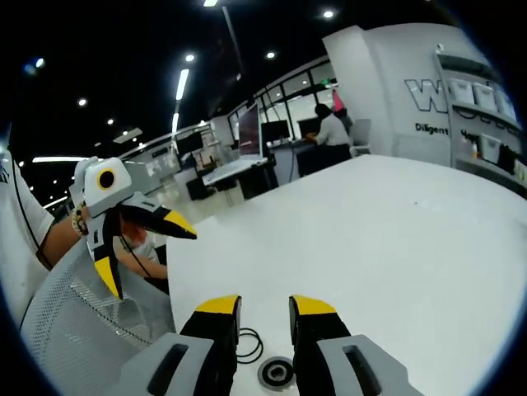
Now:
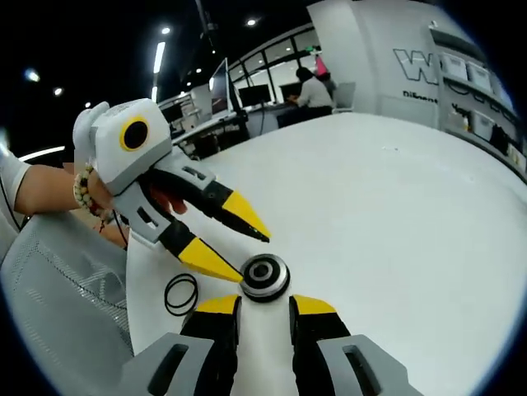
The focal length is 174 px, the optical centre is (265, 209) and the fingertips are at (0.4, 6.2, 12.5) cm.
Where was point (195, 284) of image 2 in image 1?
[258, 337]
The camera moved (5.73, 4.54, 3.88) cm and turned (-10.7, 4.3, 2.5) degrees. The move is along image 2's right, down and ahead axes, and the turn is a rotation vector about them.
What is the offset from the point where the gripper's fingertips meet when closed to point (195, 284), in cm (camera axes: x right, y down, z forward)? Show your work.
Same point in image 1: (258, 337)
Lens distortion: too large to triangulate
Depth by eye ≈ 15.7 cm
Right of the camera ≈ -7.2 cm
Down from the camera ≈ 7.6 cm
From the fingertips = (right, down, depth) − fingertips = (-7.2, 7.6, 15.7) − (0.4, 6.2, 12.5) = (-7.6, 1.4, 3.2) cm
Between the fingers? no
